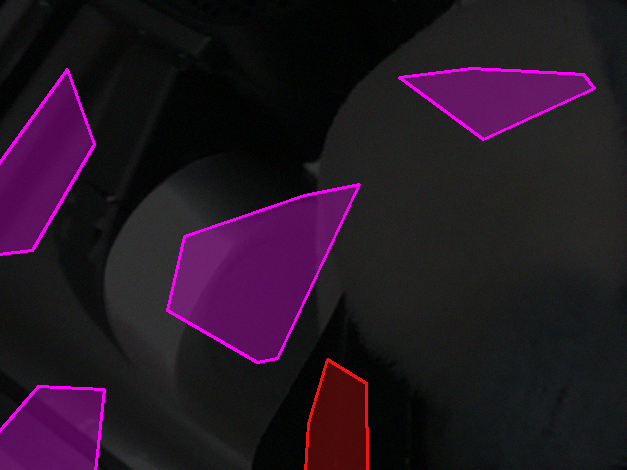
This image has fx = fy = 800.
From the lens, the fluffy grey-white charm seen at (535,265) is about 7 cm away.
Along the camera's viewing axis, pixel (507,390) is 6 cm out.
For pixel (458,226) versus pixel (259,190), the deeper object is pixel (259,190).
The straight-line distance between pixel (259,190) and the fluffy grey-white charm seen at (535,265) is 20 cm.
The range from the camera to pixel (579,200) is 7 cm.
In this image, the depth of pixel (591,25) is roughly 8 cm.
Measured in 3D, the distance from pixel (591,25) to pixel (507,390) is 4 cm.
